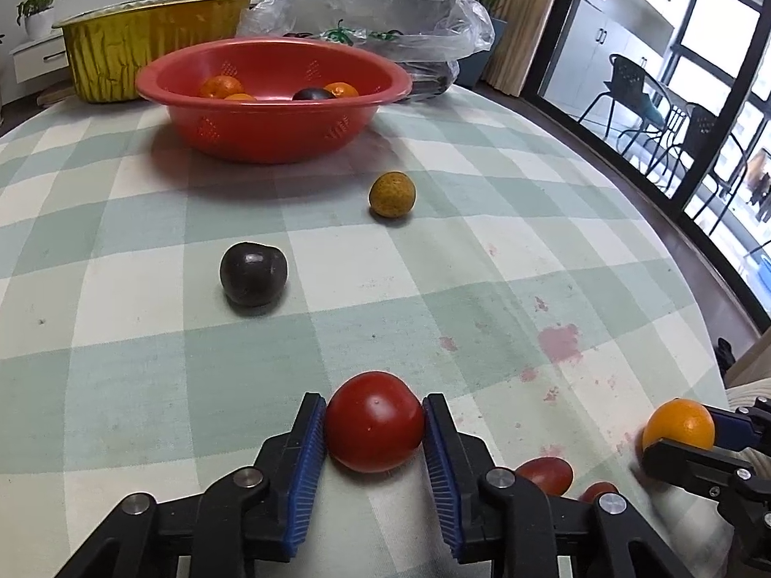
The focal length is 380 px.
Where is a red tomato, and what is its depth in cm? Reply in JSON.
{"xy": [376, 419], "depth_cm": 10.7}
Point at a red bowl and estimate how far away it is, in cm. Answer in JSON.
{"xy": [273, 129], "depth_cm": 18.8}
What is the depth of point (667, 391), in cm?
17.0
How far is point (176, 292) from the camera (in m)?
0.152
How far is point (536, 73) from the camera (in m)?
2.193
